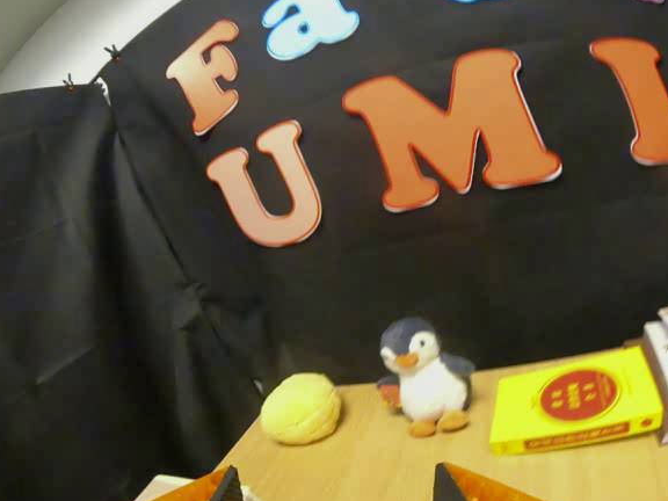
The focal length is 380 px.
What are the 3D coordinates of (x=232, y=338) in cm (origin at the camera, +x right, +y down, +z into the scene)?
(-29.5, 28.2, 104.1)

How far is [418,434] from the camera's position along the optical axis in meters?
0.539

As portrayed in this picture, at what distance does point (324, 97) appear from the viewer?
2.434 ft

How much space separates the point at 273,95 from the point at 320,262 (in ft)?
1.513

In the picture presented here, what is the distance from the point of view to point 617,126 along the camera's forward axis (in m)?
0.507

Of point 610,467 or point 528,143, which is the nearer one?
point 610,467

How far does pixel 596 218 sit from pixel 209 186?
2.952ft

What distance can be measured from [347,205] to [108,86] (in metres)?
0.959

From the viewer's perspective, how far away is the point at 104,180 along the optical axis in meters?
0.951

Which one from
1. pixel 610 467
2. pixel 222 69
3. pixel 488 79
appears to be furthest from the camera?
pixel 222 69

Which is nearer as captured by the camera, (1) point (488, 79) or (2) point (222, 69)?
(1) point (488, 79)

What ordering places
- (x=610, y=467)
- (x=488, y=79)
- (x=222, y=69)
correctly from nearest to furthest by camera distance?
(x=610, y=467), (x=488, y=79), (x=222, y=69)

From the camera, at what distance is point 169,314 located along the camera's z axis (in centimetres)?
98.6

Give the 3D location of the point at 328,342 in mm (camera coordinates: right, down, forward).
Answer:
(-14, 275, 967)

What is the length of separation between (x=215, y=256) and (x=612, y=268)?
967 mm

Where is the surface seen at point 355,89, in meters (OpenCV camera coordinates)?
(0.042, -0.374, 0.704)

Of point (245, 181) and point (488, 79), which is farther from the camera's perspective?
point (245, 181)

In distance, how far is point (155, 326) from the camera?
3.143ft

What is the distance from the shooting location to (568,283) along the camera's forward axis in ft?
2.102

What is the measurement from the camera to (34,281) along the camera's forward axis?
716mm

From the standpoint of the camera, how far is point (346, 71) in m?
0.701

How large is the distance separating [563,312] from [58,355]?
44.79 inches

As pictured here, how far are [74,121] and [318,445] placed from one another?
3.926 feet
